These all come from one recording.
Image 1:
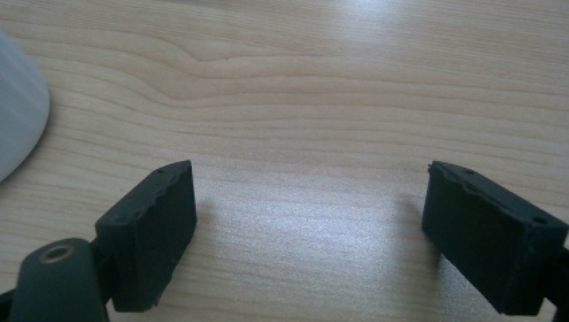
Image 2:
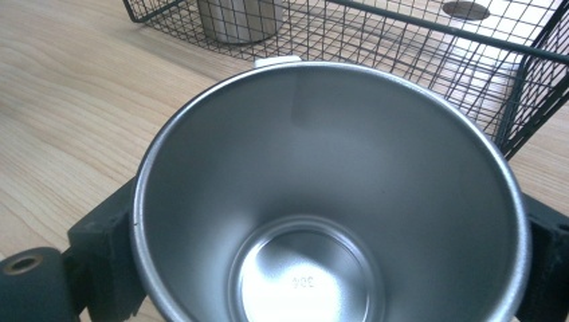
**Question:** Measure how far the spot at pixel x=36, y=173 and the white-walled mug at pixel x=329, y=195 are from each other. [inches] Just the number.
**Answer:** 8

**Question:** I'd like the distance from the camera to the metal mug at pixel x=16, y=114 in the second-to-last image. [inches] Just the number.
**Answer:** 4

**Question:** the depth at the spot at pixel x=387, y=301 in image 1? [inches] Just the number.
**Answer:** 4

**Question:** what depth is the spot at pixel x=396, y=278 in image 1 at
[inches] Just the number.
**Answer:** 4

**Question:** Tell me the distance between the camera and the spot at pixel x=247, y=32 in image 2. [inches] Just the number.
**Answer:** 11

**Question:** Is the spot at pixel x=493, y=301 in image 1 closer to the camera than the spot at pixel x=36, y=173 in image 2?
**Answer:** yes

